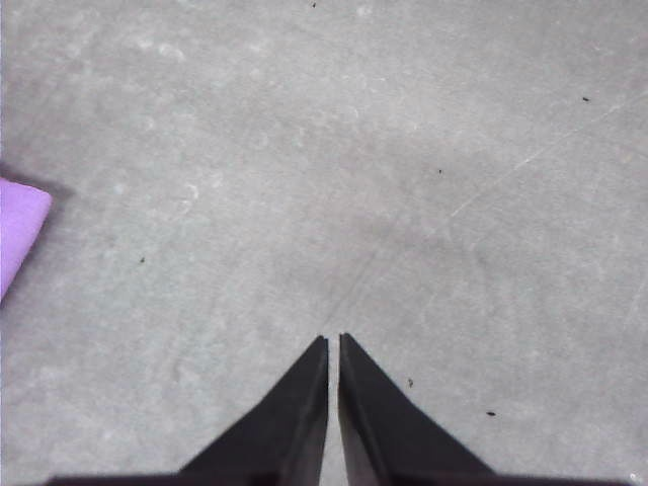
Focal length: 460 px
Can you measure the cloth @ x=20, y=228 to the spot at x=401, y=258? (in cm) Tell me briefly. About 24.6 centimeters, straight-line.
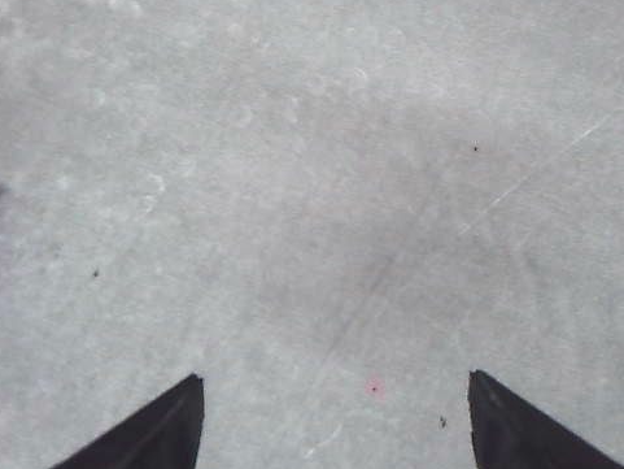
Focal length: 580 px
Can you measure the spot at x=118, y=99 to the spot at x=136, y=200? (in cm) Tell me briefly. About 6.3 centimeters, straight-line.
